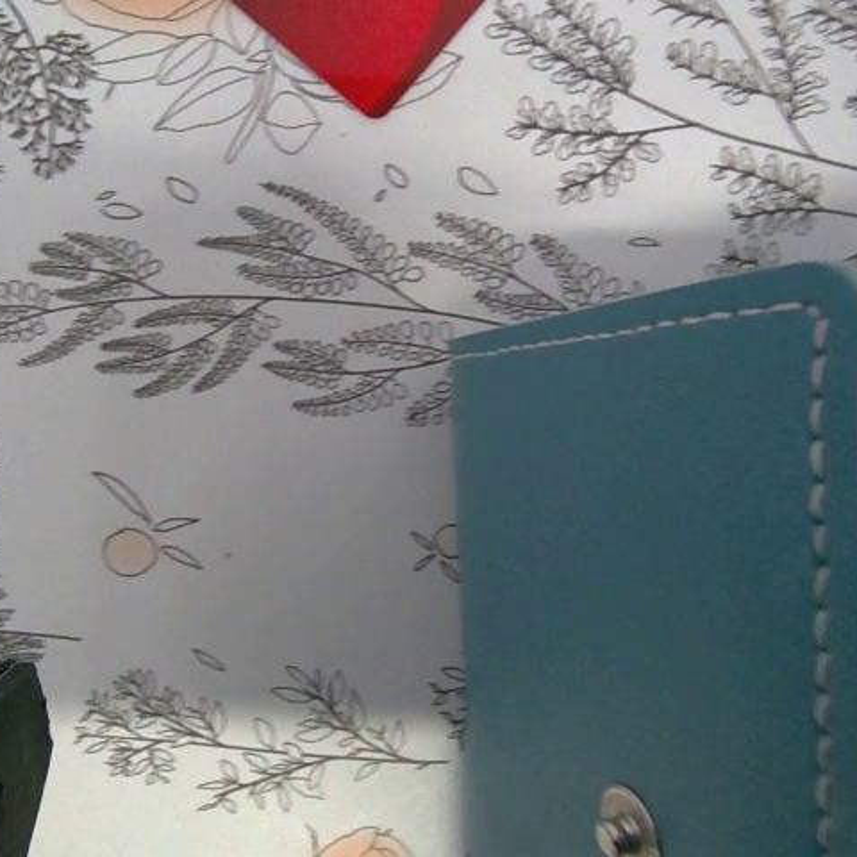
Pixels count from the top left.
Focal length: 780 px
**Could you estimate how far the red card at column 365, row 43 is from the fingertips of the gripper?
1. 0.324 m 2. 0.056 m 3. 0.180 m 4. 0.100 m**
4.

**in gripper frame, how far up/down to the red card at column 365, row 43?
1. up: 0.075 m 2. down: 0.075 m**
1.

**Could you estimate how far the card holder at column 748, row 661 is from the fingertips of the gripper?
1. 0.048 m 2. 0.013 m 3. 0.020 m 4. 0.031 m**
1.

